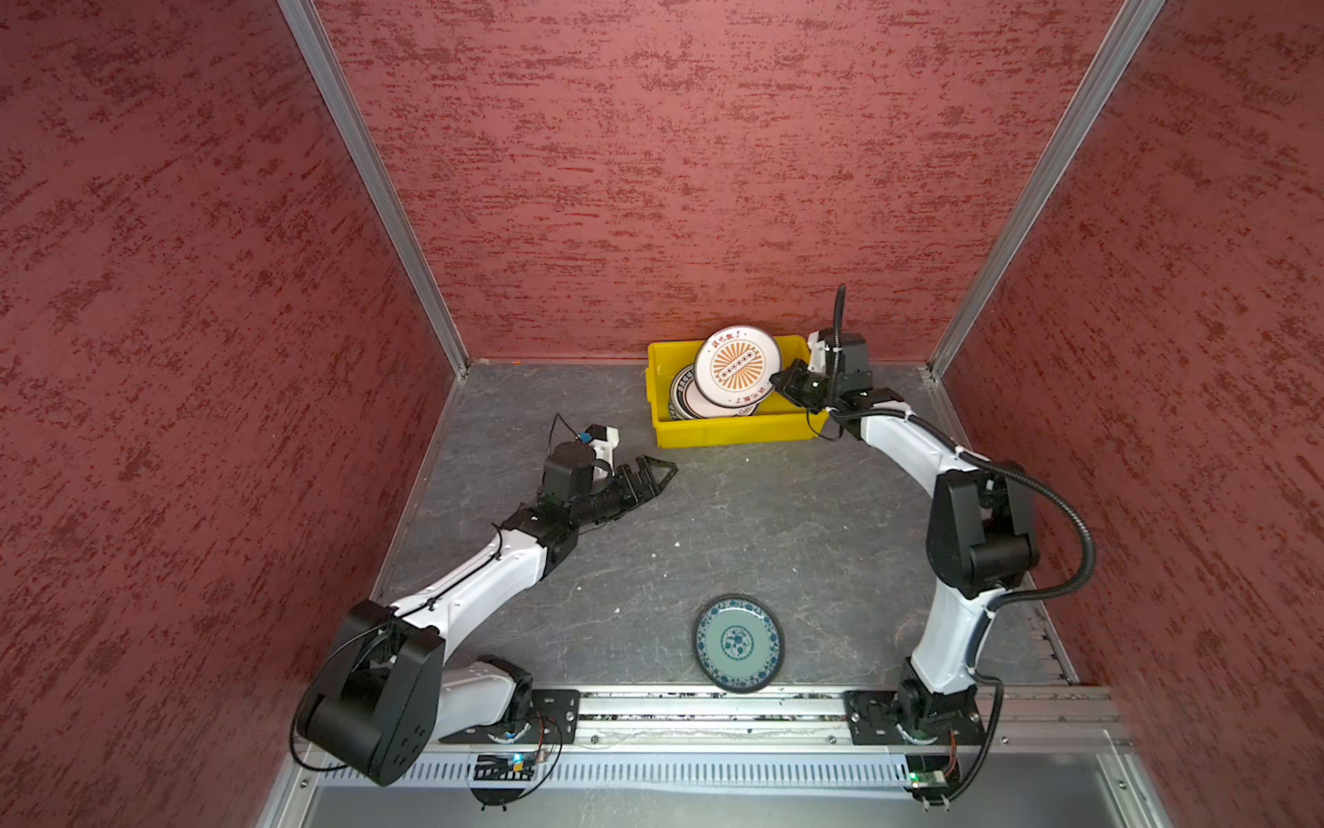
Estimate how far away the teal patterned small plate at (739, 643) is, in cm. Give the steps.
Physical size: about 14.7 cm
Edge pixels: (694, 643), (784, 643)
Apparent size = 784 - 694 = 90 px
Focal length: about 500 px
Depth = focal length * physical size / apparent size = 500 * 14.7 / 90 = 81.7 cm
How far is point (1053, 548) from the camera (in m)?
0.900
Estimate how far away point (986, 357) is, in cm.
111.3
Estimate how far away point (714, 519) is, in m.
0.977
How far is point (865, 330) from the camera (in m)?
1.212
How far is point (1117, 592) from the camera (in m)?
0.768
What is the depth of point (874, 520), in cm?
97.9
